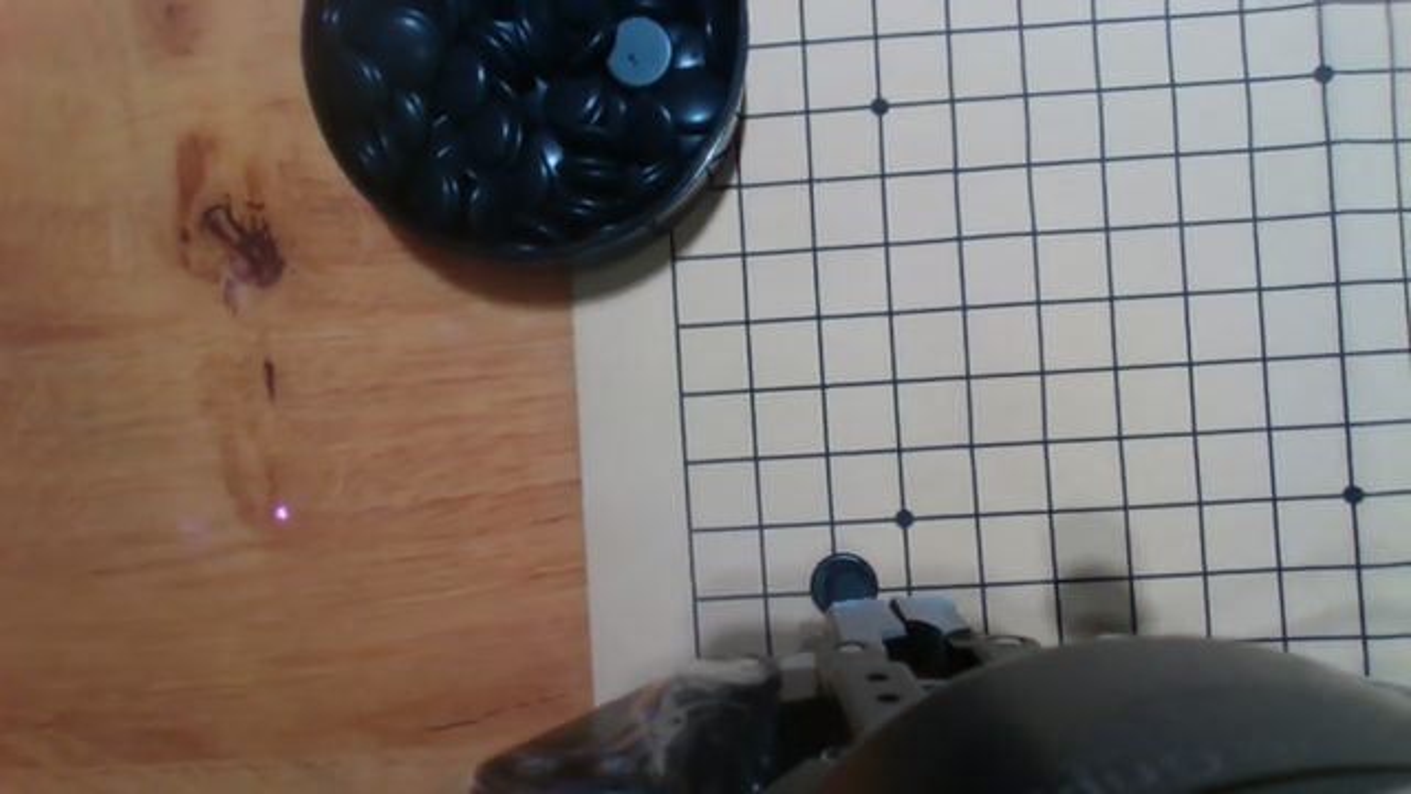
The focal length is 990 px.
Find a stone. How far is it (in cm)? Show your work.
Position in the image: (841, 583)
Edges: (810, 587), (874, 570)
Apparent size = √((874 − 810)² + (587 − 570)²) = 66 px
True size ≈ 2.2 cm
Depth = focal length × true size ÷ apparent size = 990 × 2.2 ÷ 66 = 33.0 cm
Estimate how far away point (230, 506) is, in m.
0.338
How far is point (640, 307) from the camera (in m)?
0.333
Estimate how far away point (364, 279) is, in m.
0.337
